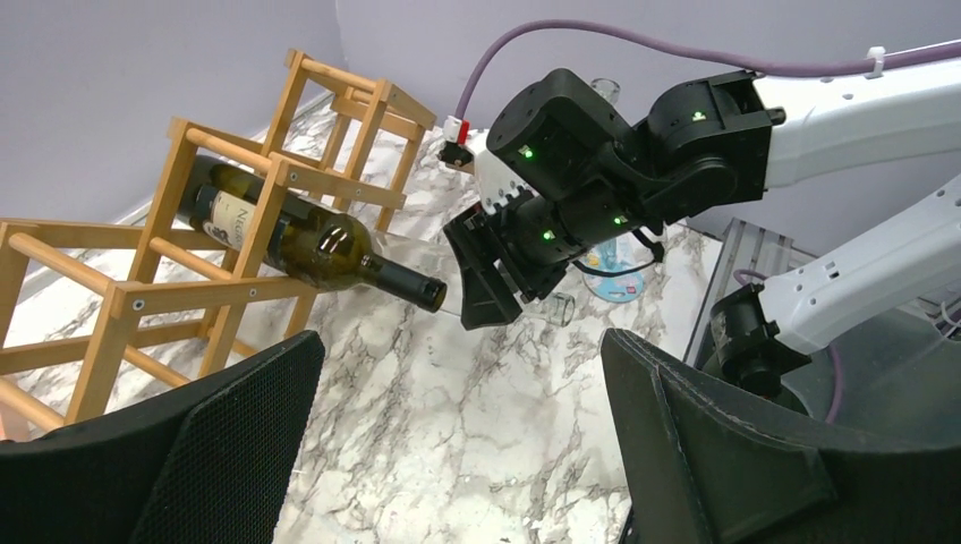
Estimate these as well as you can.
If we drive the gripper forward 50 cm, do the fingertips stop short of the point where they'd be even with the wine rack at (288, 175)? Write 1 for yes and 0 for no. 0
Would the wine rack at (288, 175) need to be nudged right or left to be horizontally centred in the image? right
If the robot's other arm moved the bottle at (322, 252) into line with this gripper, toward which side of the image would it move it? right
